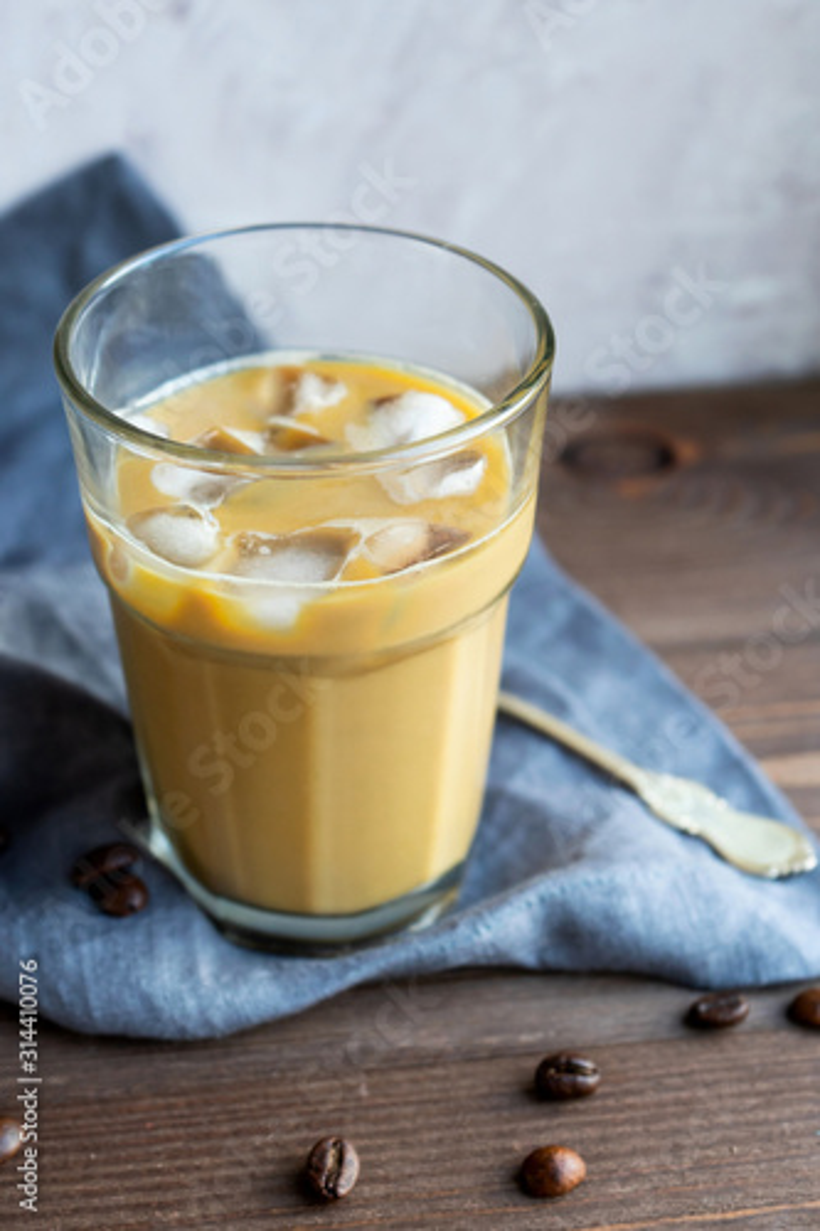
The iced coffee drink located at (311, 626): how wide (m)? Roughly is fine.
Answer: 0.07 metres
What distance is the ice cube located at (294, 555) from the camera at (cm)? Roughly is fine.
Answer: 35 centimetres
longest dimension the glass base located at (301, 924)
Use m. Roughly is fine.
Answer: 0.06 metres
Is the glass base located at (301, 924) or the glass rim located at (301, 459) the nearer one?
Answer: The glass rim
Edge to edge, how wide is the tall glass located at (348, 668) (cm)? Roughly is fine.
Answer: 7 centimetres
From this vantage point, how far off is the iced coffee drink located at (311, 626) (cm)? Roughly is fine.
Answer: 36 centimetres
